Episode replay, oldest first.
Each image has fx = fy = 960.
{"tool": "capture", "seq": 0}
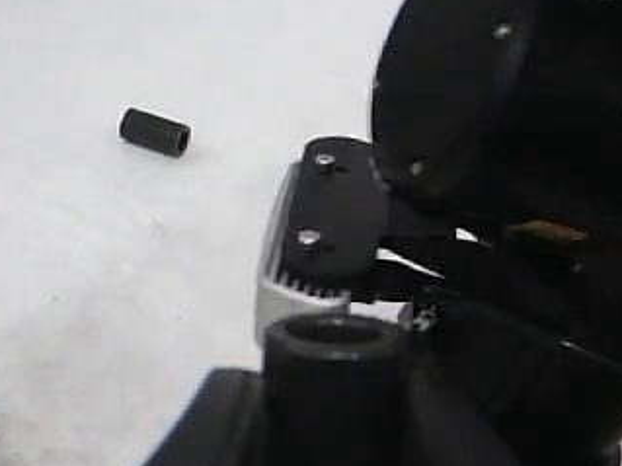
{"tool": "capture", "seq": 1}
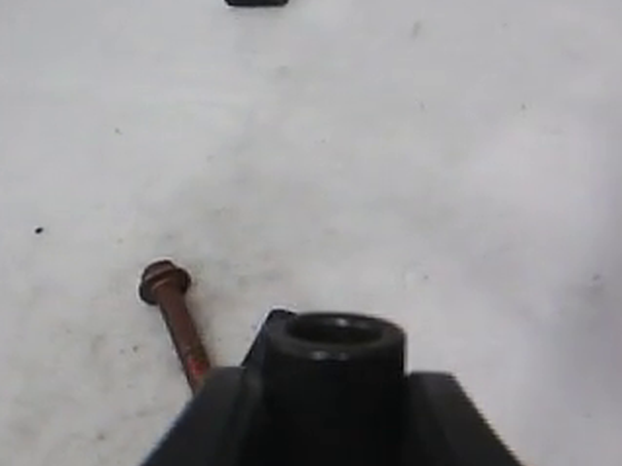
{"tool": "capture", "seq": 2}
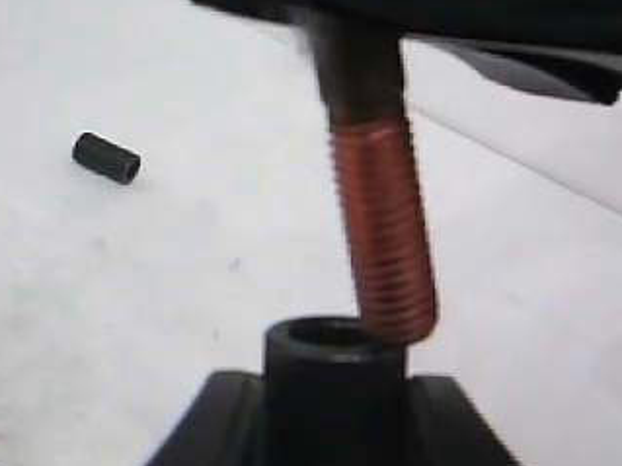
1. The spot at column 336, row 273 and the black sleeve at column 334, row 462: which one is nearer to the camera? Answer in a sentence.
The spot at column 336, row 273 and the black sleeve at column 334, row 462 differ in depth, and the closer of them is the black sleeve at column 334, row 462.
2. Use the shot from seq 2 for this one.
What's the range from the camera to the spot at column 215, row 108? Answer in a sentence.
Relative to the camera, the spot at column 215, row 108 sits at a depth of 64.7 cm.
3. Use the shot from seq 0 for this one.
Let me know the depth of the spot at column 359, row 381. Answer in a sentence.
By my estimate, the spot at column 359, row 381 is 10.7 cm from the camera.
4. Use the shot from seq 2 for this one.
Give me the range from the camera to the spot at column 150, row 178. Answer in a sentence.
The spot at column 150, row 178 appears at a camera distance of 54.0 cm.
